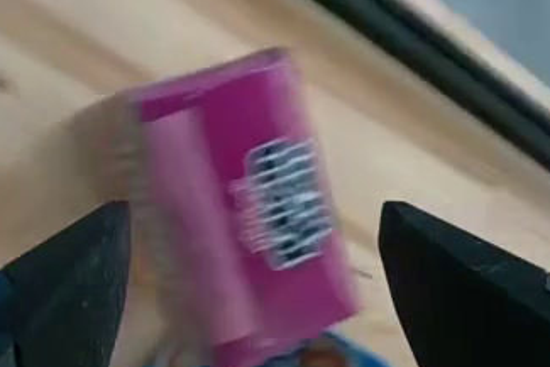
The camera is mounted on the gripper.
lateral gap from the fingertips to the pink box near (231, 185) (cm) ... left: 0.6
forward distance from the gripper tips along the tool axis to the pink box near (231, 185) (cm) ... 2.3
